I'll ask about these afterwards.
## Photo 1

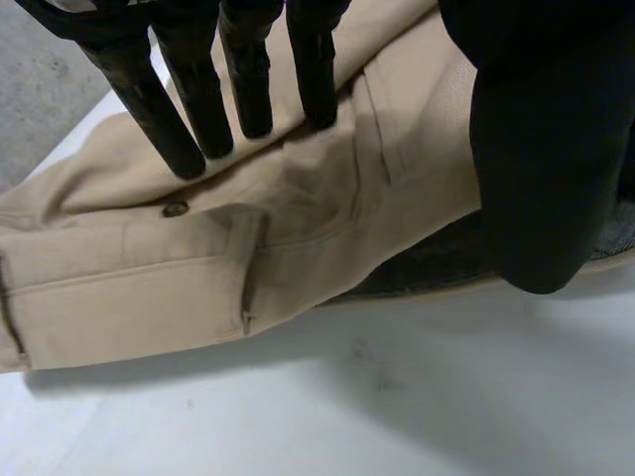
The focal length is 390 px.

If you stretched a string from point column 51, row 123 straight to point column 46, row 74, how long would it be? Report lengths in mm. 74 mm
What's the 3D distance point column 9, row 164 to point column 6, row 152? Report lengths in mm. 18 mm
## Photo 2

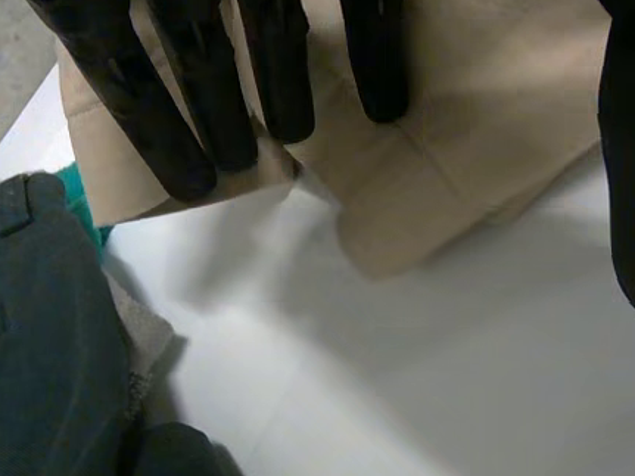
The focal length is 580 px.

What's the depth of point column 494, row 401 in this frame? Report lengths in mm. 132 mm
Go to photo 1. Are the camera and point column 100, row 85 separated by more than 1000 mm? No
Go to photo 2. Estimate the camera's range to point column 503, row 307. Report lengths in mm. 143 mm
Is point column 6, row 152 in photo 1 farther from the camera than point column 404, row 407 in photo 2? Yes
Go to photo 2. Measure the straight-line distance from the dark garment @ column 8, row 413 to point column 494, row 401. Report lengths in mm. 142 mm
